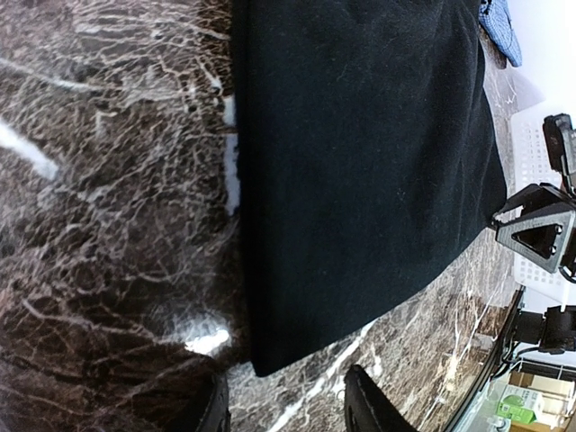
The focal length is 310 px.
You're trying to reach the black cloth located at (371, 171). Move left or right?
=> Aligning the TCP with the black cloth located at (371, 171) requires a shift to the right.
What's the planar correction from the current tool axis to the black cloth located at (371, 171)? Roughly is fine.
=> To center the black cloth located at (371, 171) on the tool axis, the gripper moves 0.04 meters to the right and 0.05 meters up.
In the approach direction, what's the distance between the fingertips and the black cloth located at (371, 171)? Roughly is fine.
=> The along-axis distance from the fingertips to the black cloth located at (371, 171) works out to 0.06 meters.
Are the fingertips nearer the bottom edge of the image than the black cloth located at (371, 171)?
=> Yes.
